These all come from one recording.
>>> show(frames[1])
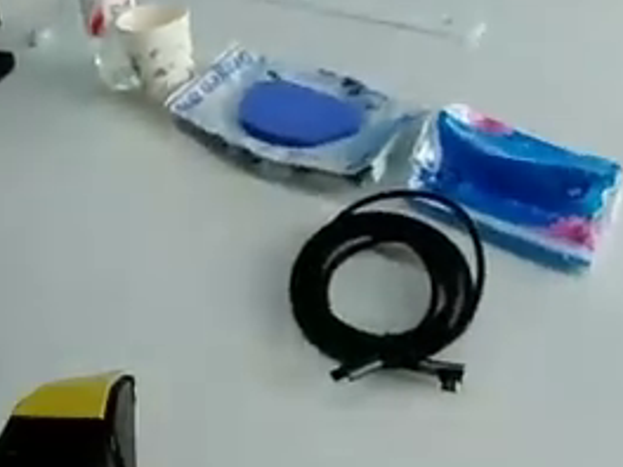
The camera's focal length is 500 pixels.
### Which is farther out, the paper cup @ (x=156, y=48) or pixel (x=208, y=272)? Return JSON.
{"answer": "paper cup @ (x=156, y=48)"}

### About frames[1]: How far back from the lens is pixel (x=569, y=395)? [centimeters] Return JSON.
{"answer_cm": 22}

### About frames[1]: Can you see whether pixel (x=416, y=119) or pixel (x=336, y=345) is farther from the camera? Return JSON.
{"answer": "pixel (x=416, y=119)"}

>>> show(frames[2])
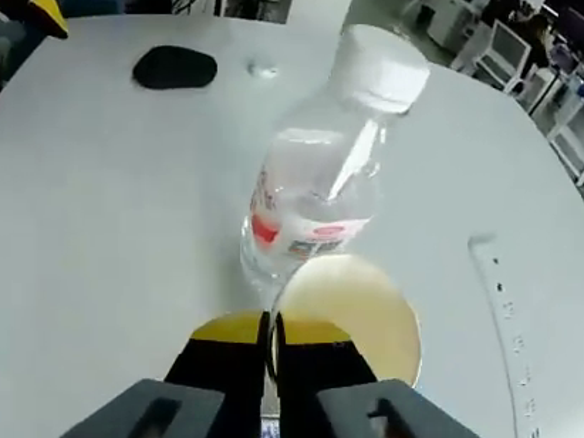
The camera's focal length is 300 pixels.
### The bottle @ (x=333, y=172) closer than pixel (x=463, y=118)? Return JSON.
{"answer": true}

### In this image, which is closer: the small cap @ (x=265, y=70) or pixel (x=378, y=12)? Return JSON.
{"answer": "small cap @ (x=265, y=70)"}

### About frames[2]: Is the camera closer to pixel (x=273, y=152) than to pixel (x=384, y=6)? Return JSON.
{"answer": true}

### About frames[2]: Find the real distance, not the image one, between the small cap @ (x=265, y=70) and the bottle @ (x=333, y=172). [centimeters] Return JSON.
{"answer_cm": 29}

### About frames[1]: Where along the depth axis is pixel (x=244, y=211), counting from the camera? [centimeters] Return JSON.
{"answer_cm": 34}

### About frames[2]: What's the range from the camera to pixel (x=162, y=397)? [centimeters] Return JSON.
{"answer_cm": 6}

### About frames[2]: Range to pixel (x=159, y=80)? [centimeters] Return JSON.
{"answer_cm": 28}

